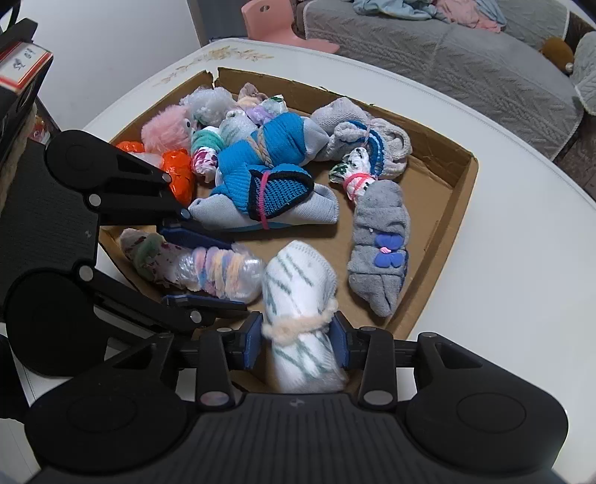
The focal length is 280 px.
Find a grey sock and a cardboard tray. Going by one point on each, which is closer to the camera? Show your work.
Grey sock: at (379, 212), depth ~ 14.8 cm
Cardboard tray: at (437, 180), depth ~ 22.4 cm
Compare the depths: 14.8 < 22.4
Answer: grey sock
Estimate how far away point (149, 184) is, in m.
0.147
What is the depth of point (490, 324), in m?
0.166
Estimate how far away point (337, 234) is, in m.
0.208
